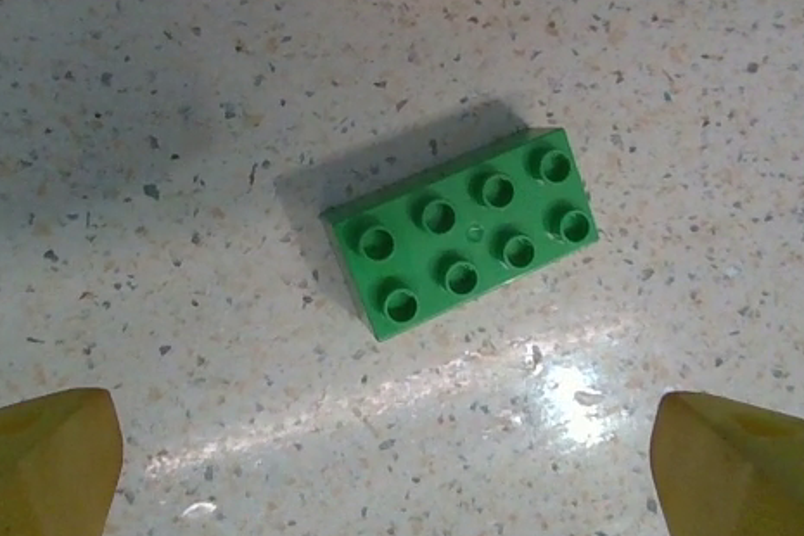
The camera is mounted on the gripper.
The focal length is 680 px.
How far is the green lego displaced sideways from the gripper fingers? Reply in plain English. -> Taken left-right from the claw, the green lego is located 19 millimetres right.
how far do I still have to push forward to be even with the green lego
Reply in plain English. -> In the gripper's forward direction, the gap from the tips to the green lego measures 74 millimetres.
